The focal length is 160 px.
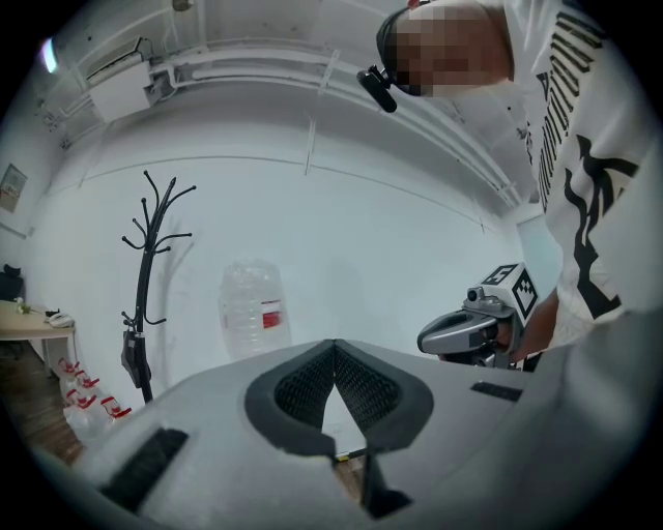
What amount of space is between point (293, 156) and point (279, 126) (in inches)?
17.12

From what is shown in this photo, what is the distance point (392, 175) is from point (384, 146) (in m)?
0.431

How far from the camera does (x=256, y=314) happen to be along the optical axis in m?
0.538

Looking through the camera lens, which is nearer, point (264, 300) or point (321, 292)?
point (264, 300)

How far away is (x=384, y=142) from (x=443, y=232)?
3.760 ft

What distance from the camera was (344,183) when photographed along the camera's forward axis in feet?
3.682

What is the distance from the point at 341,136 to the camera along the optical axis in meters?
1.251

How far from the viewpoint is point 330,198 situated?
105.8 centimetres

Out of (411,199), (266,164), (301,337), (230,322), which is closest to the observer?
(230,322)

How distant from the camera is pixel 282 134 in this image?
1.086m

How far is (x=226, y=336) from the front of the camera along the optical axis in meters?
0.515

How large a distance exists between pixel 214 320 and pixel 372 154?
178.7cm

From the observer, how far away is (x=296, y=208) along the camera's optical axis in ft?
3.177

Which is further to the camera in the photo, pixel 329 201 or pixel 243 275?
pixel 329 201

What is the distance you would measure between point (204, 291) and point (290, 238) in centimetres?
57.2

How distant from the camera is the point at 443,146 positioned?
5.383ft

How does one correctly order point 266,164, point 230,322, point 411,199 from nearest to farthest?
1. point 230,322
2. point 266,164
3. point 411,199

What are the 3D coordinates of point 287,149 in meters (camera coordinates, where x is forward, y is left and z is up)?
(1.064, 0.369, 0.937)

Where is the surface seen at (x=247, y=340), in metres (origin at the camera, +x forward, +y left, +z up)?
(0.519, 0.328, -0.283)

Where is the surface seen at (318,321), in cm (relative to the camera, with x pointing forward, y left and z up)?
(83.3, 8.2, -30.8)

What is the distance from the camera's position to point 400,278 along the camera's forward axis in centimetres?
104.7

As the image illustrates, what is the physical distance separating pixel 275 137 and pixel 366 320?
5.212ft

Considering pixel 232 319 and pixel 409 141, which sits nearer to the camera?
pixel 232 319
